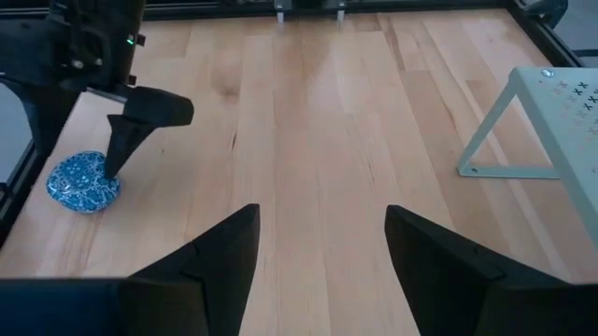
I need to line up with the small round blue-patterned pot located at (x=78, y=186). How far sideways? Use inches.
Left: 9.1 inches
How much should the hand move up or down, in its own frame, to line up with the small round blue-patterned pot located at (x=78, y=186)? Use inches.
Down: 2.7 inches
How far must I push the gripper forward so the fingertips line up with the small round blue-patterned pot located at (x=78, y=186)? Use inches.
7.0 inches
